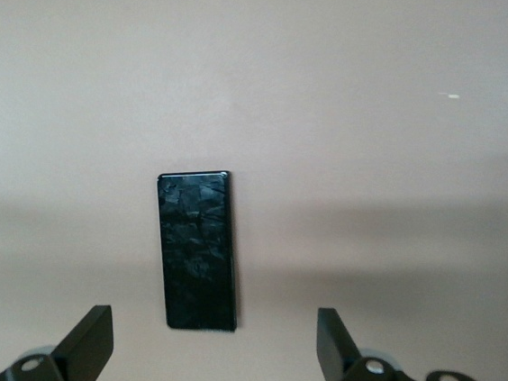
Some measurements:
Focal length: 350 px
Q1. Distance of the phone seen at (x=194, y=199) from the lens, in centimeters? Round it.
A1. 34

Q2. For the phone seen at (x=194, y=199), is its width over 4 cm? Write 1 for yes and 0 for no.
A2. 1

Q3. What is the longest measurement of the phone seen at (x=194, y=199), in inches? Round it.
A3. 6

